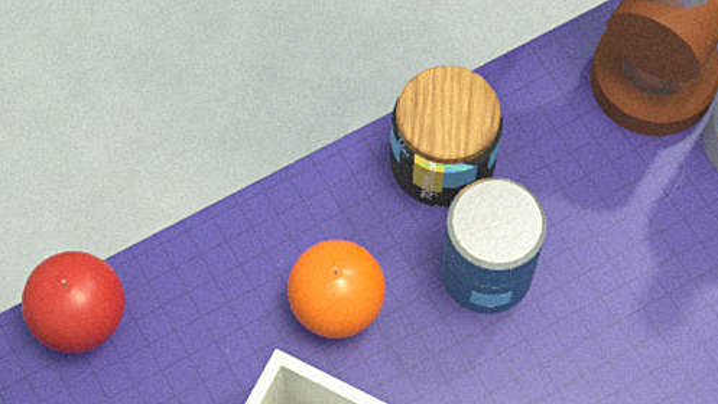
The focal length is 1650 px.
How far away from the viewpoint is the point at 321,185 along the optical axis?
4.476ft

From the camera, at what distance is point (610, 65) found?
1.369 m

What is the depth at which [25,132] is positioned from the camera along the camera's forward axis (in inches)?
84.15

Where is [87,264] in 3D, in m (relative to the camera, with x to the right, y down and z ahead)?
(-0.208, 0.048, 1.265)

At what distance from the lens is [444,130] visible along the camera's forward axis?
1.276 m

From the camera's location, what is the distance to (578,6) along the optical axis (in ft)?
7.255

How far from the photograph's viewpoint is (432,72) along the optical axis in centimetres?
129.6

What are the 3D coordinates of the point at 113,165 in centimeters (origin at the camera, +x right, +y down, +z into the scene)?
(-31.6, -4.7, 212.0)

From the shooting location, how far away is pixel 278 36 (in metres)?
2.192

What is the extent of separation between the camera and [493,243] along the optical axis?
1227 millimetres

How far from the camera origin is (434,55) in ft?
7.160
